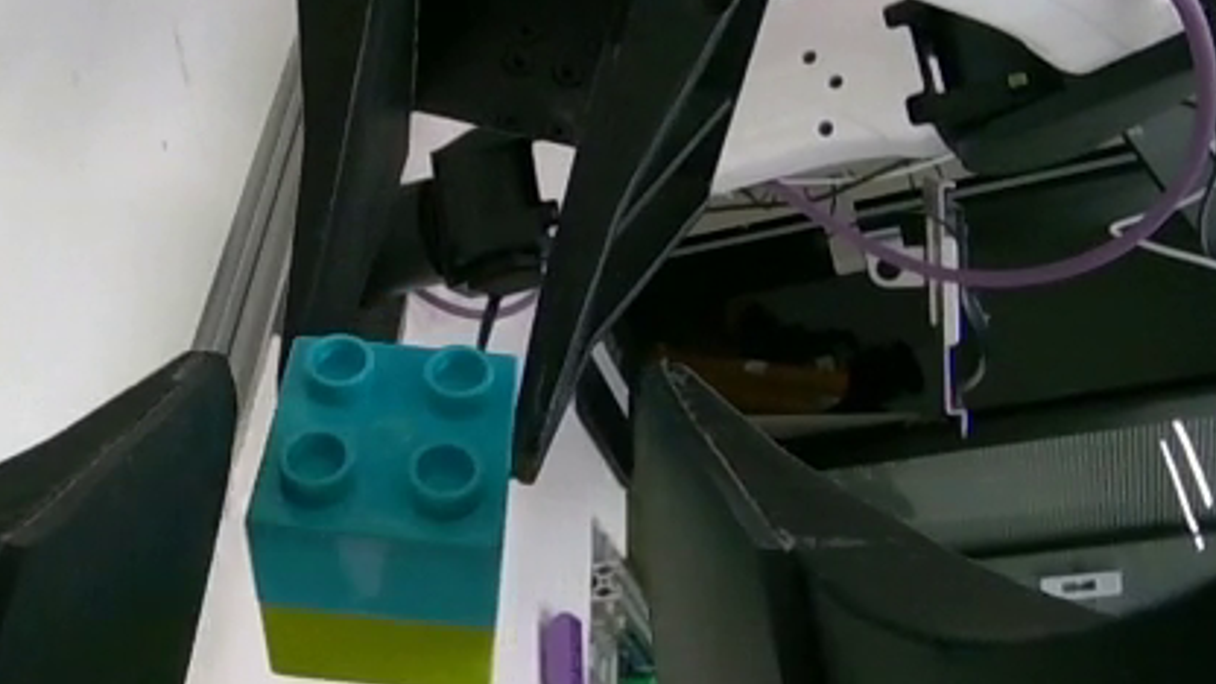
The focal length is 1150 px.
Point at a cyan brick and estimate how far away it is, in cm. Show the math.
Position in the image: (378, 515)
Edges: (367, 614), (393, 346)
Span in pixels = sqrt((393 - 367)^2 + (614 - 346)^2) = 269 px
Real span: about 3.6 cm
Depth = focal length * real span / span in pixels = 1150 * 3.6 / 269 = 15.4 cm
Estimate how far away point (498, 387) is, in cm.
15.6
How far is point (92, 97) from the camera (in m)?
0.506
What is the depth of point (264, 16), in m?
0.672
